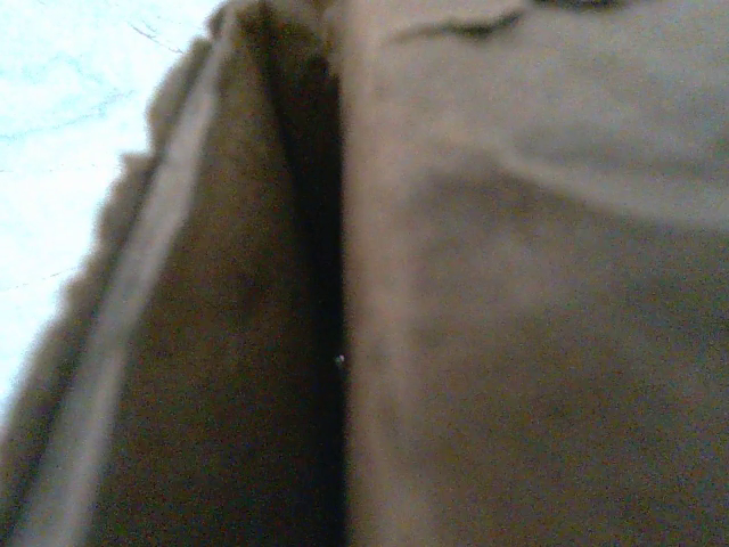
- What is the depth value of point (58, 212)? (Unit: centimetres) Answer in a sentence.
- The distance from the camera to point (58, 212) is 19.5 centimetres.
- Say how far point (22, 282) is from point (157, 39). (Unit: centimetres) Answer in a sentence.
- From point (22, 282) to point (157, 39) it is 12.4 centimetres.
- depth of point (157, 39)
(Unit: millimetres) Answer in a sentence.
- Point (157, 39) appears at a camera distance of 202 millimetres.
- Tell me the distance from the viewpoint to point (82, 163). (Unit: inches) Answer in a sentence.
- From the viewpoint of this photo, point (82, 163) is 7.7 inches away.
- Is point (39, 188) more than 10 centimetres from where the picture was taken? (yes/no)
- Yes
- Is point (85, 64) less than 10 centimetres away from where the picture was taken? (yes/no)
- No
